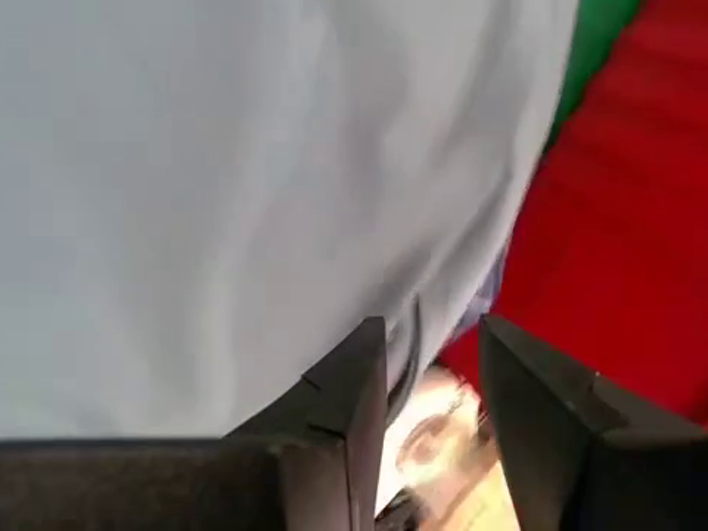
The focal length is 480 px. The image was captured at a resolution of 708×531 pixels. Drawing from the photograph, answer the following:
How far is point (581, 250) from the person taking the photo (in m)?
0.299

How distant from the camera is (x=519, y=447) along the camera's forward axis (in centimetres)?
8.0

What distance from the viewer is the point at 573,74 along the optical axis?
1.023ft

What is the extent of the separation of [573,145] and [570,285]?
0.099 meters

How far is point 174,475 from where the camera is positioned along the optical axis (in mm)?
35

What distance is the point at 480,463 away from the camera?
458 mm

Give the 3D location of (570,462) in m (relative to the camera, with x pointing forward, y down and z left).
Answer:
(0.063, 0.027, -0.029)

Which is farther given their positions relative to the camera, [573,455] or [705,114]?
[705,114]

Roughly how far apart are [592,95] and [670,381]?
0.195 meters

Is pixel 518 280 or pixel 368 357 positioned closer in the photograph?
pixel 368 357

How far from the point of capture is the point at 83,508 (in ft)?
0.119

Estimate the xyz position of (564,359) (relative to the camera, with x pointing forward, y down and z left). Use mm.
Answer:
(79, 16, -36)

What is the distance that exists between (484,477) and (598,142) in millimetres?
320

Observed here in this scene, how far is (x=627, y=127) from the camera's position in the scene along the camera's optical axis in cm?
29.3

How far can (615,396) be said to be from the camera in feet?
0.214

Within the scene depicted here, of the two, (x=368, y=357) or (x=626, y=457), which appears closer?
(x=626, y=457)

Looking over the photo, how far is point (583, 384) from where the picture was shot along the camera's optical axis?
0.226 feet

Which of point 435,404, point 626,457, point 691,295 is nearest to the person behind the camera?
point 626,457

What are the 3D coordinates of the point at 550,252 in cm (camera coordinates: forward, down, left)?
(31.8, -0.9, -13.5)

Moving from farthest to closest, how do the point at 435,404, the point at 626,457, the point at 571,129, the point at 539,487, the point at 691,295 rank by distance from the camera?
1. the point at 435,404
2. the point at 571,129
3. the point at 691,295
4. the point at 539,487
5. the point at 626,457

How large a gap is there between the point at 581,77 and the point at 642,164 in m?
0.079

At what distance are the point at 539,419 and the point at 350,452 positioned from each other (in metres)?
0.031

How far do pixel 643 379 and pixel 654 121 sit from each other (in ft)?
0.511
